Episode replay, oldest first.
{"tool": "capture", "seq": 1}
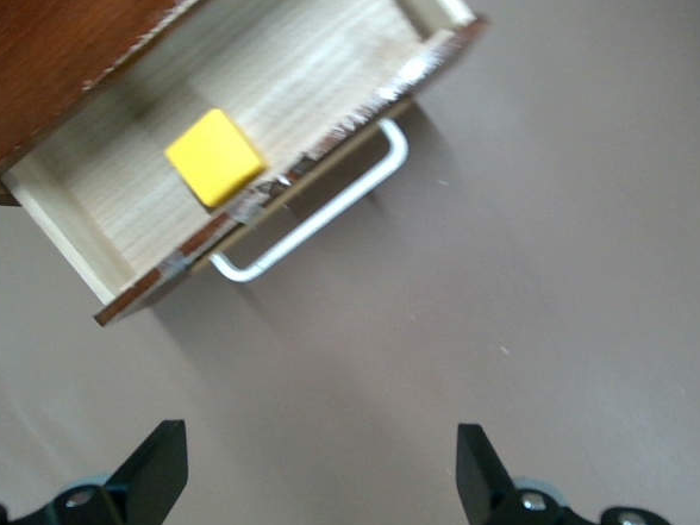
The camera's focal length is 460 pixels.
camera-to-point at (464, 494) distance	136 millimetres
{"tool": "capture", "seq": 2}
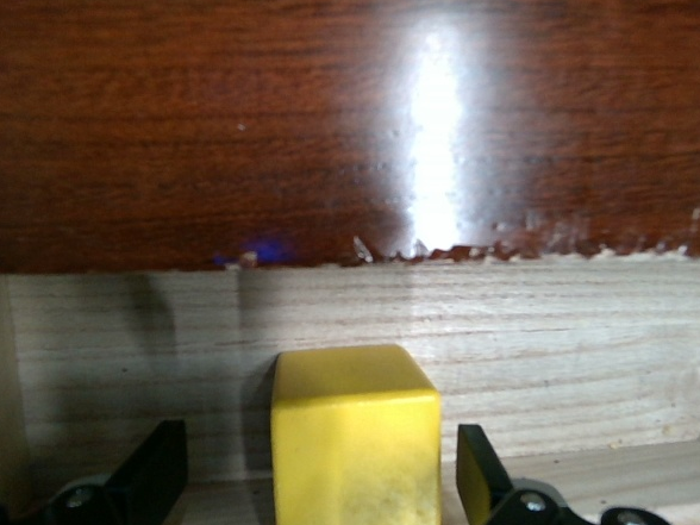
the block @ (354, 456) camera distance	132 millimetres
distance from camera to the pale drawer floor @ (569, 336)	188 millimetres
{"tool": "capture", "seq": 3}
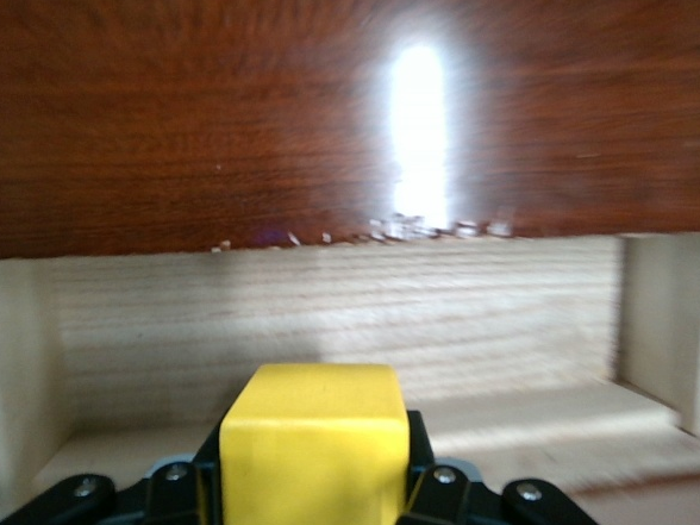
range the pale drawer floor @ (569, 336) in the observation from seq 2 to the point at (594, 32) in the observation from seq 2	132 millimetres
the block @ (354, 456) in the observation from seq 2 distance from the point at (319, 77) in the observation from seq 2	102 millimetres
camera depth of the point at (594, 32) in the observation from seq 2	88 millimetres
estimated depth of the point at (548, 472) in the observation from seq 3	197 millimetres
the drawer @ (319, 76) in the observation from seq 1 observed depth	354 millimetres
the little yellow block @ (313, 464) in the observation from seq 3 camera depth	126 millimetres
